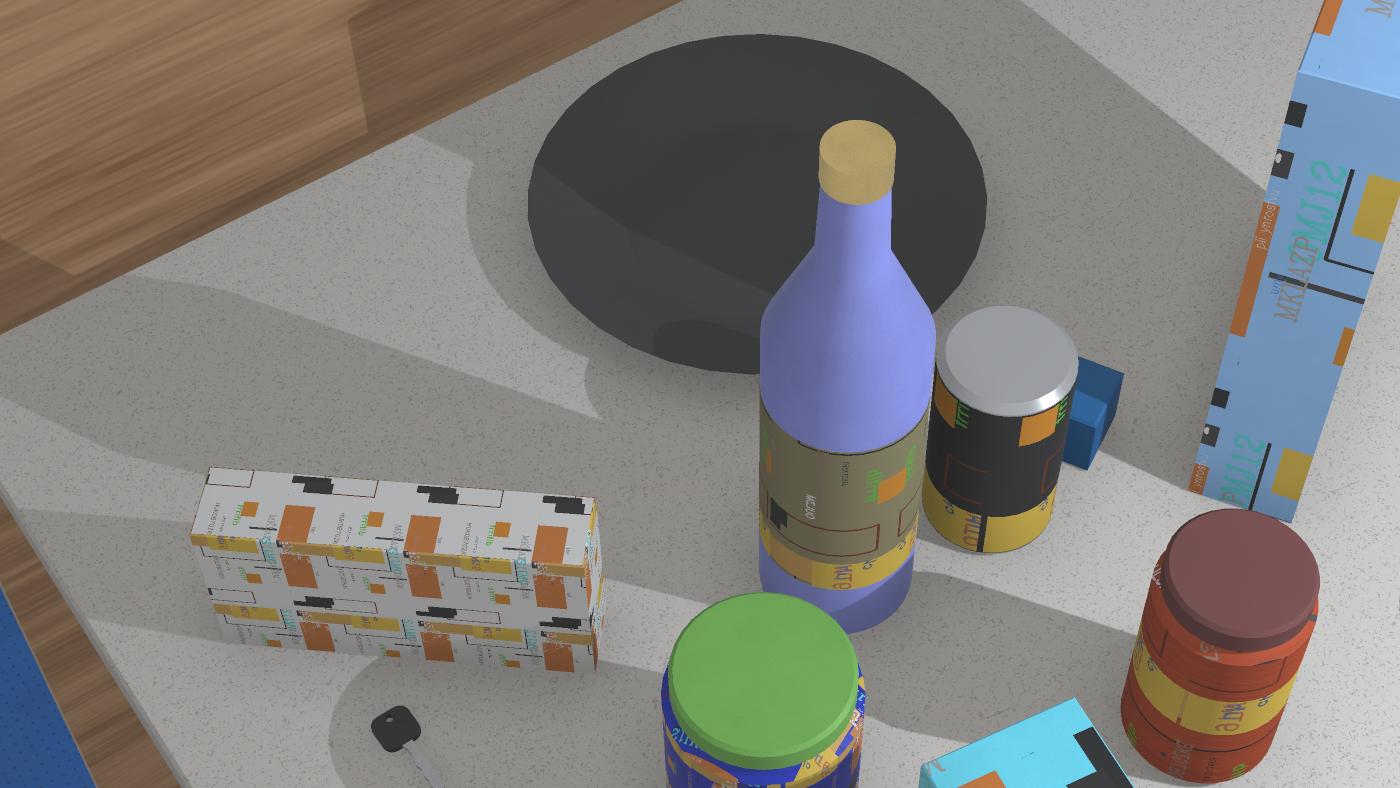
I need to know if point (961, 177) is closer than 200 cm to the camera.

Yep

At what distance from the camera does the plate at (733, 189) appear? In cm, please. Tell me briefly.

The camera is 128.9 cm from the plate at (733, 189).

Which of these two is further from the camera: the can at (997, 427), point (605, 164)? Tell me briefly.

Point (605, 164) is more distant.

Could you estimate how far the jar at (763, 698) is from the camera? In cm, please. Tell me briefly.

Its depth is about 98.0 cm.

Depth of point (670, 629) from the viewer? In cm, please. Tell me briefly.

It's about 111.8 cm away.

